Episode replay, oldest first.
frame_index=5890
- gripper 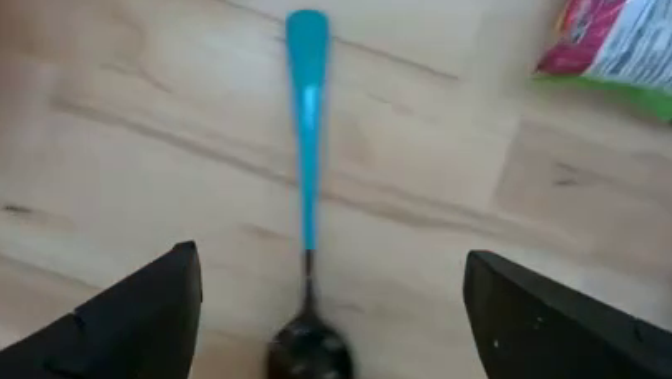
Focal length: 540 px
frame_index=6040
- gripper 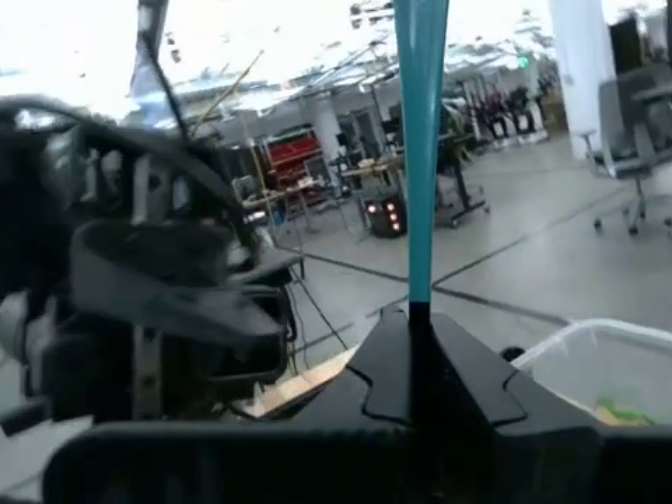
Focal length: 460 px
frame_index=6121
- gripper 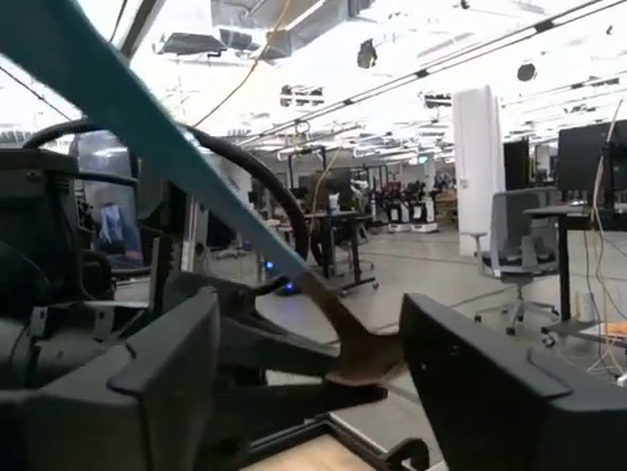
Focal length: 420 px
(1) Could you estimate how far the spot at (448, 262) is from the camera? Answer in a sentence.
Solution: I'd say 594.3 cm.
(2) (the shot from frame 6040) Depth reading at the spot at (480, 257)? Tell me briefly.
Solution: Looks like 379.5 cm.
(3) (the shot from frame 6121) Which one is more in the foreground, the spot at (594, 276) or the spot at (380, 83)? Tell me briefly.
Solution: The spot at (594, 276), it seems.
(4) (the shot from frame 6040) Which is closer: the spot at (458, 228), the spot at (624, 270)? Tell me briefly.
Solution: The spot at (624, 270), it seems.
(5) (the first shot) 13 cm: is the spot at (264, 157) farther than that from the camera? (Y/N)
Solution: Y
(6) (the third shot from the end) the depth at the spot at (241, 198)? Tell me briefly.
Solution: Roughly 25.7 cm.
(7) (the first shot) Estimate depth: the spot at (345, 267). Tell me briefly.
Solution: 26.1 cm or so.
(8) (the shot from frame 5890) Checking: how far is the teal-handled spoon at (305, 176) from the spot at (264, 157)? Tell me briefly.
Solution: Roughly 2.2 cm.
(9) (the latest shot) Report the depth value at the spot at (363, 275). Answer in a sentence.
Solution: It's about 560.4 cm away.
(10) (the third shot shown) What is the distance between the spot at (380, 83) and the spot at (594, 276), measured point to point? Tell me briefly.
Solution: Close to 330.8 cm.
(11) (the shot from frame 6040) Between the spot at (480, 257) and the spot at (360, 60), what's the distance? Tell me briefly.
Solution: 300.8 cm or so.
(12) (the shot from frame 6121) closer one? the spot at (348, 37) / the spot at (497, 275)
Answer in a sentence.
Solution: The spot at (497, 275) is closer to the camera.
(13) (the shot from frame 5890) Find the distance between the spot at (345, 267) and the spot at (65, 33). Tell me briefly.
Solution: Approximately 17.6 cm.
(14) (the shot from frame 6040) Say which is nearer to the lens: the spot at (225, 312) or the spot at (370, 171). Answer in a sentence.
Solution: The closer one is the spot at (225, 312).
